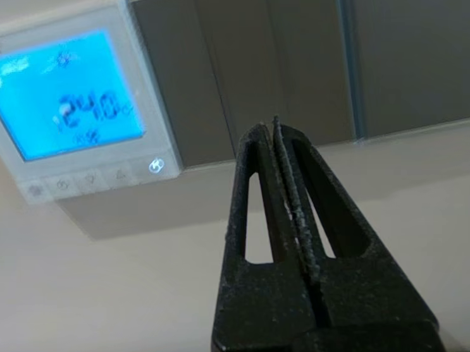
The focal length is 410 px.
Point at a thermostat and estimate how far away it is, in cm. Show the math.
Position in the image: (51, 75)
Opposite edges: (34, 19), (86, 193)
Size in pixels = sqrt((86 - 34)^2 + (193 - 19)^2) = 182 px
Physical size: about 8.4 cm
Depth = focal length * physical size / size in pixels = 410 * 8.4 / 182 = 18.9 cm
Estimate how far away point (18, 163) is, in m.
0.20
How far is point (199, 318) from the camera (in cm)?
27.5
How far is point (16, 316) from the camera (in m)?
0.29
